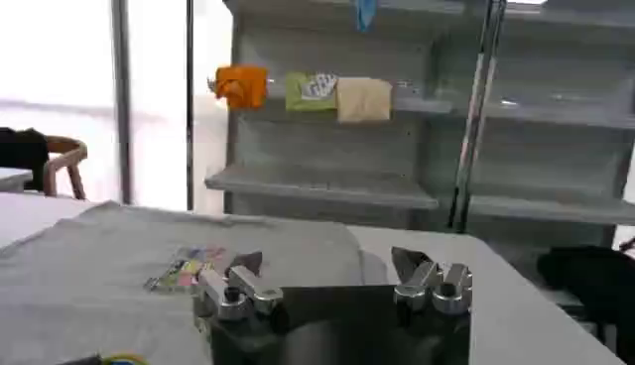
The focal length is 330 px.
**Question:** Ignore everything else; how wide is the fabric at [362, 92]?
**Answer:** 18.9 centimeters

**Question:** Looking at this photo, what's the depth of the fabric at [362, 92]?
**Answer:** Approximately 117.9 centimeters.

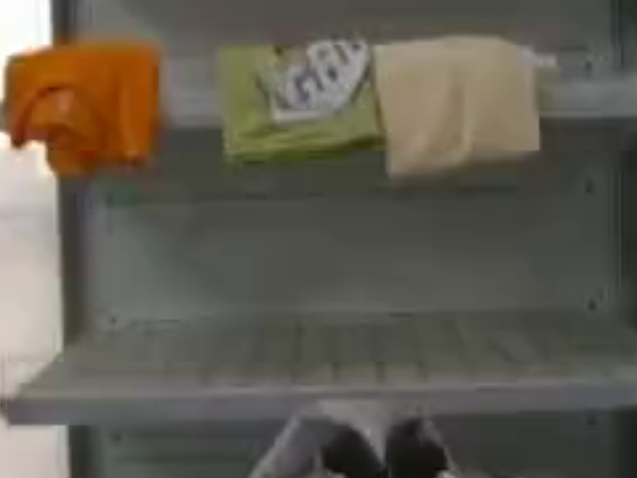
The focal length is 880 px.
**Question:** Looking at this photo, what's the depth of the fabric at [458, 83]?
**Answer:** Approximately 104.7 centimeters.

